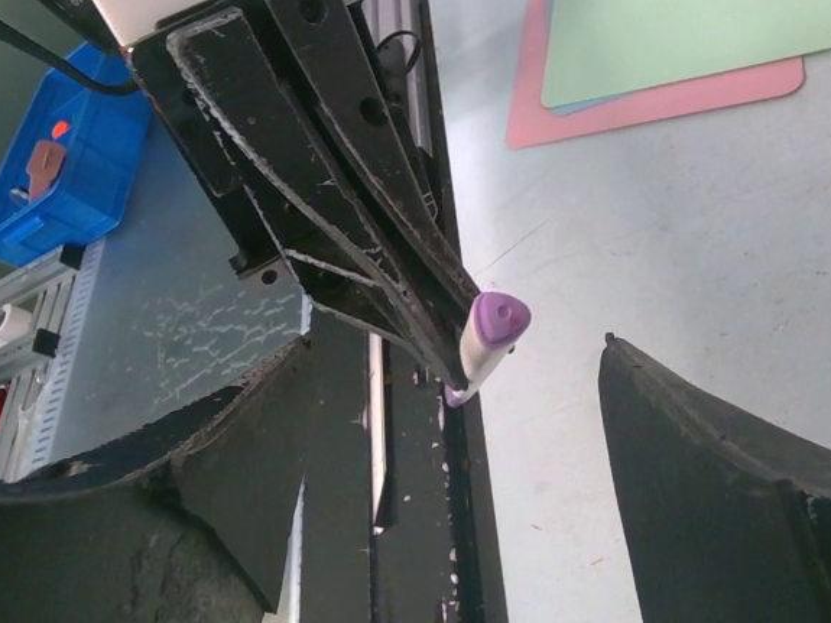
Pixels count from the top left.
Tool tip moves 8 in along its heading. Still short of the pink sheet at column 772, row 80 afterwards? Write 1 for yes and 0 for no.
1
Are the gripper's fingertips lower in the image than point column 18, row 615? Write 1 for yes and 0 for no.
0.
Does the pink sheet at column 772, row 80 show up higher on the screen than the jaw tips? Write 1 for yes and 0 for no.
1.
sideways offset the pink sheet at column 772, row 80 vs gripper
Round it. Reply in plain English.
The lateral move that lines the hand up with the pink sheet at column 772, row 80 is 8 in to the right.
